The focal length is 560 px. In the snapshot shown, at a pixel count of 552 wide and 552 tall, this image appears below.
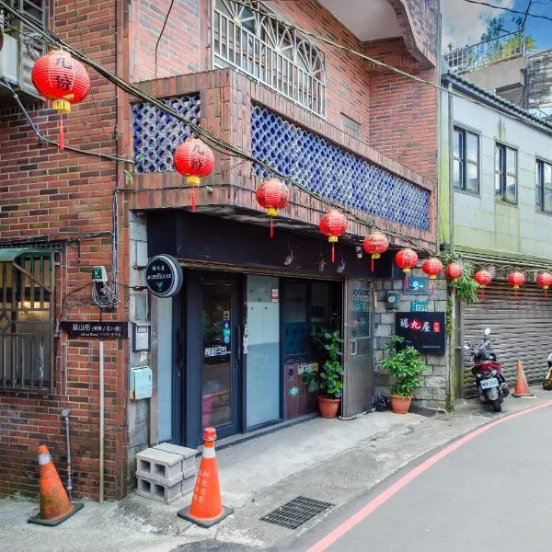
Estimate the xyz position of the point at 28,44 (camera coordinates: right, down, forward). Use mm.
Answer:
(-2834, -2655, 6406)

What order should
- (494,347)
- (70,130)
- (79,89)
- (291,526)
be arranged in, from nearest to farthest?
(79,89) < (291,526) < (70,130) < (494,347)

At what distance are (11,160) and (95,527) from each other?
434 centimetres

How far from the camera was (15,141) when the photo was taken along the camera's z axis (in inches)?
267

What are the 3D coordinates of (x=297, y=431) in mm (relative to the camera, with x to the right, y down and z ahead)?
(353, 2549, 9125)

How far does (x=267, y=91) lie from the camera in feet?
21.0

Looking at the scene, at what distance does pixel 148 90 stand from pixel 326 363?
5851 millimetres

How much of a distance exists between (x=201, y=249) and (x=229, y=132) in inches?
55.2

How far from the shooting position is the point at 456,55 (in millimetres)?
21422

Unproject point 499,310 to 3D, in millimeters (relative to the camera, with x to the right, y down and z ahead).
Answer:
(5373, 831, 13445)

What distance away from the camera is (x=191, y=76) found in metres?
5.95

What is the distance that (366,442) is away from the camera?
8.65m

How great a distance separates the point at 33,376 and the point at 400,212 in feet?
21.4

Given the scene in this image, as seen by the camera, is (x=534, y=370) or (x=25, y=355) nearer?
(x=25, y=355)

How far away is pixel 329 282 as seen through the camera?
10.9m

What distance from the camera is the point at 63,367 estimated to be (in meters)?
6.38

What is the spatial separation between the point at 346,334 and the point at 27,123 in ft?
20.0

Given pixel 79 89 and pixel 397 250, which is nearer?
pixel 79 89

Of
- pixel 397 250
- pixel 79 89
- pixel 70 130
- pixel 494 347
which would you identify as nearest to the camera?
pixel 79 89

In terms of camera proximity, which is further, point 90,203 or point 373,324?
point 373,324

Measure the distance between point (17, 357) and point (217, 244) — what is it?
2.74m

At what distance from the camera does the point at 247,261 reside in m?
7.12

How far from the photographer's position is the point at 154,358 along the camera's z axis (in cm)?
648
